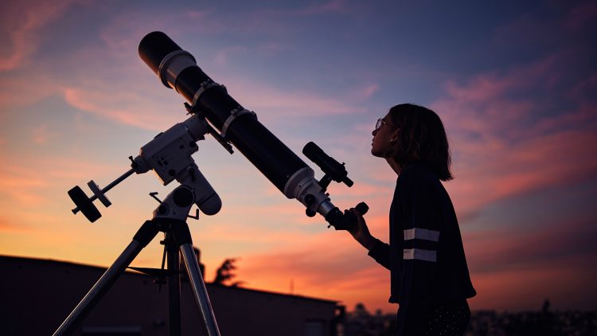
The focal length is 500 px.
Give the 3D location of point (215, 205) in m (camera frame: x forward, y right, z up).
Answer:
(3.97, -0.66, -0.30)

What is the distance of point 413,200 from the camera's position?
2.25 meters

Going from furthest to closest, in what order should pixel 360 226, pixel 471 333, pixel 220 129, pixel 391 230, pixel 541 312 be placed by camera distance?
pixel 541 312 > pixel 471 333 > pixel 220 129 > pixel 360 226 > pixel 391 230

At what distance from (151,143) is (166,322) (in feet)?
28.8

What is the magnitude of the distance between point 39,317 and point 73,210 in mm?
6920

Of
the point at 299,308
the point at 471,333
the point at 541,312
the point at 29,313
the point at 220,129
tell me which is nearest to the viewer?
the point at 220,129

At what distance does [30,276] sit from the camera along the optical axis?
9.43 meters

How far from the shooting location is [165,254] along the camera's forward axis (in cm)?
364

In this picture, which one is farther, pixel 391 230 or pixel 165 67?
pixel 165 67

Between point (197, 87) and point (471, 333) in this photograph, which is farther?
point (471, 333)

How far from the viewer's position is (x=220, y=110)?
4375mm

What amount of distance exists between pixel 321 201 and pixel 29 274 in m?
7.91

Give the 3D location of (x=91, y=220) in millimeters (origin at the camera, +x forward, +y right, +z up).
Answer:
(3752, -1561, -399)

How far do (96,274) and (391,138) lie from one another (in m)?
9.28

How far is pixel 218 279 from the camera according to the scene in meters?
36.6

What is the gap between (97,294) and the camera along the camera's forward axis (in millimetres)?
3211

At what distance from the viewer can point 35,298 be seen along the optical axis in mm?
9438

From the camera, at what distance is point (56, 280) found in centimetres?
980

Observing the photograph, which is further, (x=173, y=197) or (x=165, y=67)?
(x=165, y=67)

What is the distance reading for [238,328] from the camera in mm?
14695

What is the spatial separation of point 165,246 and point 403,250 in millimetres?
2042

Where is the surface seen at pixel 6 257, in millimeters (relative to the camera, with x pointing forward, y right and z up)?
(9109, -5333, -1637)

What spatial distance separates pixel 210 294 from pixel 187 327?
4.35ft
